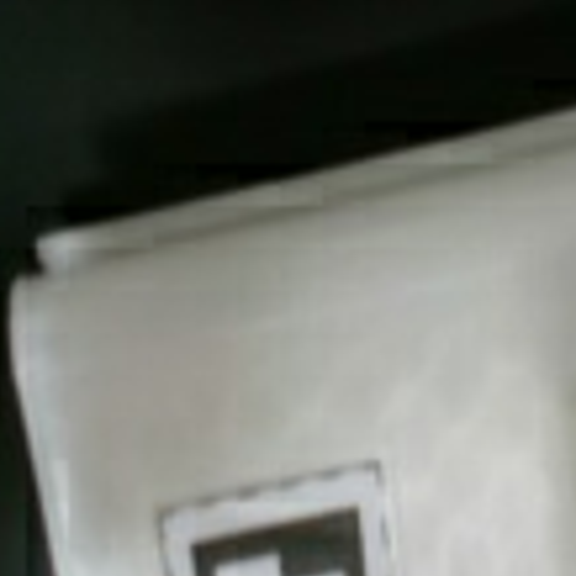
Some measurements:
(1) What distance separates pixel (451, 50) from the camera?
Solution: 3.8 in
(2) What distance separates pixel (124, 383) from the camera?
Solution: 3.8 in
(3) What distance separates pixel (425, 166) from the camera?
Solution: 3.6 in
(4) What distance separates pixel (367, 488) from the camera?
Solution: 3.7 in
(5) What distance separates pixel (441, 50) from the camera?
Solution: 3.8 in
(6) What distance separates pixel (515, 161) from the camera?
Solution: 3.4 in
